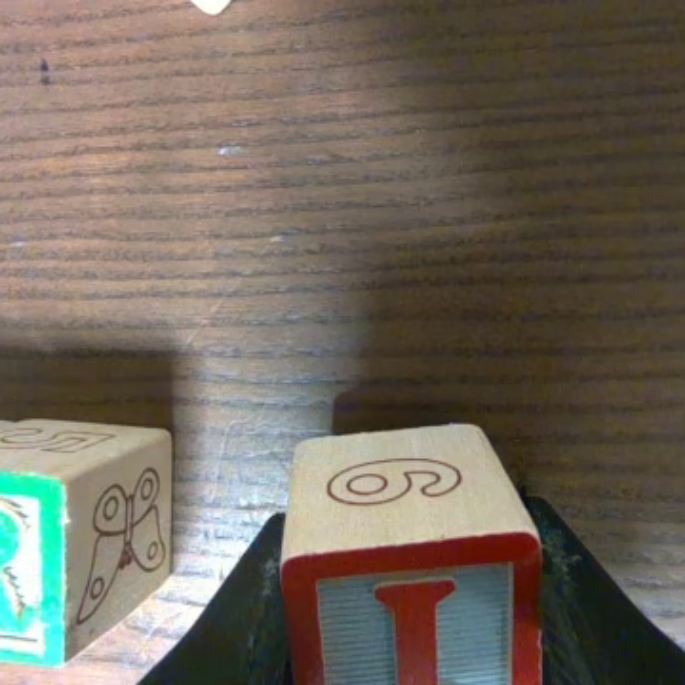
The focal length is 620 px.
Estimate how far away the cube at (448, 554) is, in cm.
7.4
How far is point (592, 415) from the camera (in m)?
0.102
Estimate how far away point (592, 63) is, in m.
0.098
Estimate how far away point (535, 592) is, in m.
0.068
